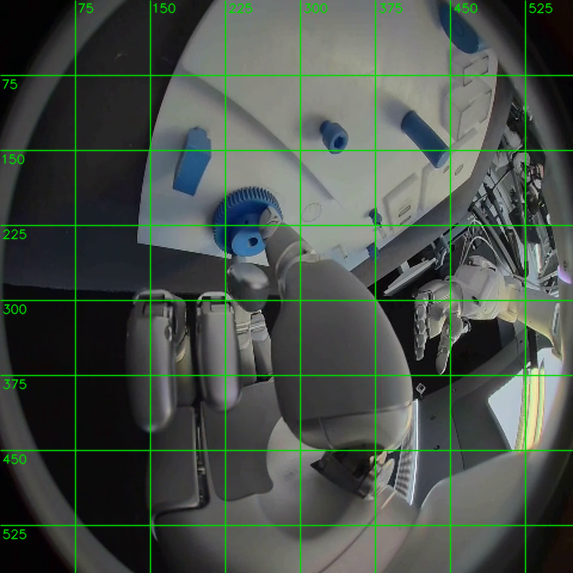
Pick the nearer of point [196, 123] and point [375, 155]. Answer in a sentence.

In the comparison between point [196, 123] and point [375, 155], the closer to the camera is point [196, 123].

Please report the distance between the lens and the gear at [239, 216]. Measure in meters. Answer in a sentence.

Relative to the camera, the gear at [239, 216] sits at a depth of 0.118 m.

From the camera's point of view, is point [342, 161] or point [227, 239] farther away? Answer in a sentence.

Of point [227, 239] and point [342, 161], the camera is farther from point [227, 239].

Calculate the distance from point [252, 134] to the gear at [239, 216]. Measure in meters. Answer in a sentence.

The Euclidean distance from point [252, 134] to the gear at [239, 216] measures 0.052 m.

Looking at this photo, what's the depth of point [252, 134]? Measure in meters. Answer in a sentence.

From the viewpoint of this photo, point [252, 134] is 0.077 m away.

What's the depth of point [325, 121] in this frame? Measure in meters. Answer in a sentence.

In camera coordinates, point [325, 121] has a depth of 0.070 m.

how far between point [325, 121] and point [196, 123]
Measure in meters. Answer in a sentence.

The 3D distance between point [325, 121] and point [196, 123] comes to 0.071 m.

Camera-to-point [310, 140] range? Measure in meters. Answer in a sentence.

The distance between the camera and point [310, 140] comes out to 0.079 m.

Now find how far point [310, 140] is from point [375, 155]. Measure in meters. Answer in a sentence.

From point [375, 155] to point [310, 140] it is 0.064 m.

